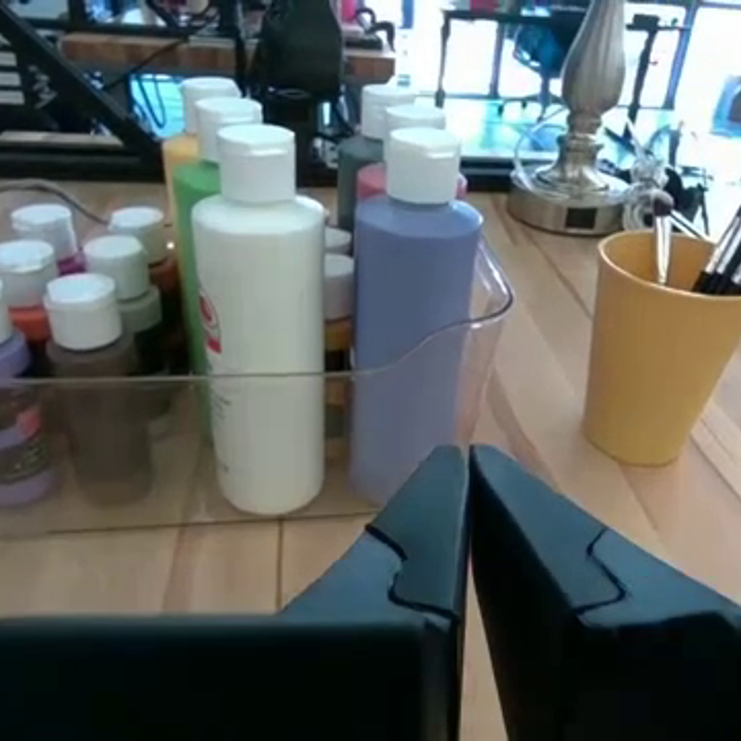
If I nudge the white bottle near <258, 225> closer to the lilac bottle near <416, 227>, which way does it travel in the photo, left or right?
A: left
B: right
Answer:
B
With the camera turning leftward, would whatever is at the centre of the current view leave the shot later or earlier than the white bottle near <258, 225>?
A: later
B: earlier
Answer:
B
